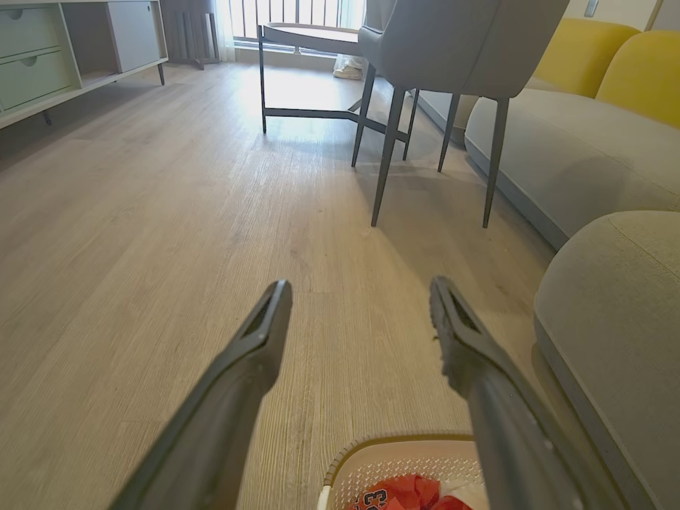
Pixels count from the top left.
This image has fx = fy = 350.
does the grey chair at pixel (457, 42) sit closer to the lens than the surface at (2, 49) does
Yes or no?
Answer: Yes
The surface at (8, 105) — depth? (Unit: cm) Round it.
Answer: I'd say 120 cm.
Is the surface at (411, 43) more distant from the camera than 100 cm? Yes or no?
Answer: No
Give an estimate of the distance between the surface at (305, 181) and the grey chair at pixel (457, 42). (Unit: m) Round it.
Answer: Somewhere around 0.69 m.
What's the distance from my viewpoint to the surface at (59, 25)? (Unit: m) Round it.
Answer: I'd estimate 1.34 m.
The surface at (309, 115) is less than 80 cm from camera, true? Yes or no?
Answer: No
